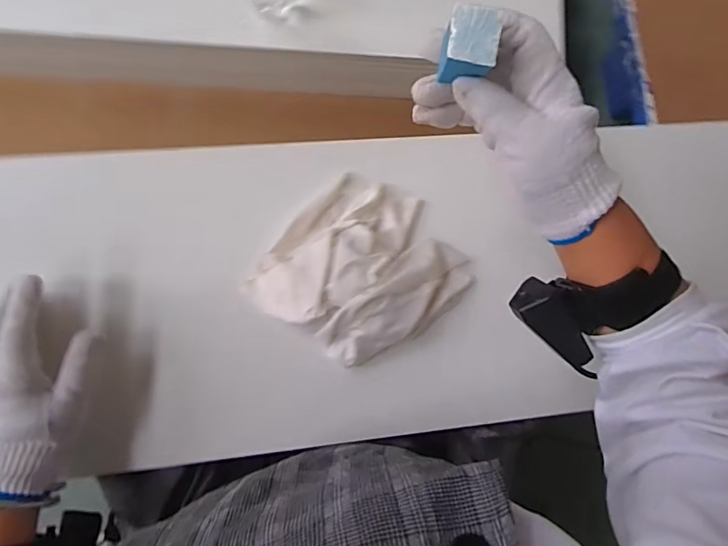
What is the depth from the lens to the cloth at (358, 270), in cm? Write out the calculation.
Edges: (287, 322), (414, 195)
Real span parallel to the image plane ≈ 16.3 cm
Apparent span = √((414 − 287)² + (322 − 195)²) = 180 px
Focal length ≈ 480 px
Depth = focal length × real span ÷ apparent span = 480 × 16.3 ÷ 180 = 43.5 cm
